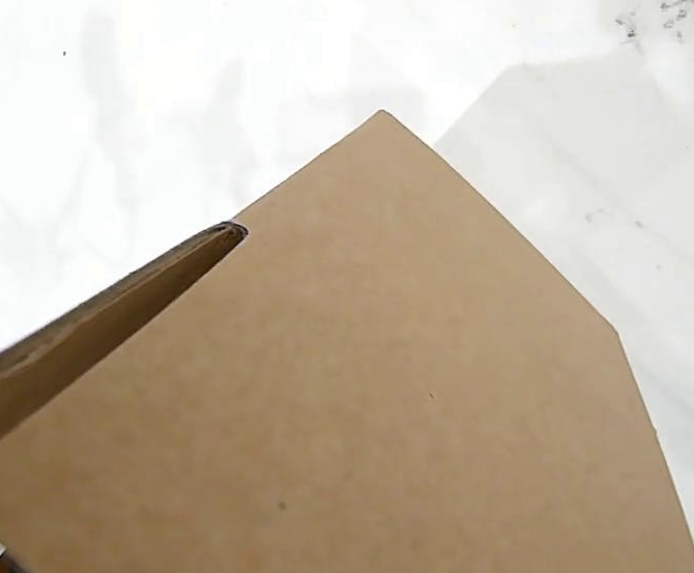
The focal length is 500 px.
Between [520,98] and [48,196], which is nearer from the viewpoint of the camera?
[520,98]

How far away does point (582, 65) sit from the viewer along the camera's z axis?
0.177m

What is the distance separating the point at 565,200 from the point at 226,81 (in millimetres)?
173

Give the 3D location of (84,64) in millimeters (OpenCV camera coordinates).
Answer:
(-167, -137, 286)

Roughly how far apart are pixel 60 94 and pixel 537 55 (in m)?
0.292

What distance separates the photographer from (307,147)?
0.783ft

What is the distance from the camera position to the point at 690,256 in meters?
0.183

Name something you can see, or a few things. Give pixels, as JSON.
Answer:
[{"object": "carton", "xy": [378, 426]}]

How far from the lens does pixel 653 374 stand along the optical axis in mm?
203

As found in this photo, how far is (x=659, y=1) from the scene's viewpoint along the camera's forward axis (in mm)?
159

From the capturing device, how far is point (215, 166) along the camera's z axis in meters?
0.268

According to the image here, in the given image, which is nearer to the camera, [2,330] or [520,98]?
[520,98]

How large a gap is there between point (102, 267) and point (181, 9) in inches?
7.44

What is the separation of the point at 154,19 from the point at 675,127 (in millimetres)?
253

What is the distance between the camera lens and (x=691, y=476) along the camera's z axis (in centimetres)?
20.9

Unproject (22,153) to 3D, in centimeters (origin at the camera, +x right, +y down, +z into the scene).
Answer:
(-24.3, -9.6, 34.1)

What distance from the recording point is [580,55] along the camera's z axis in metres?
0.175
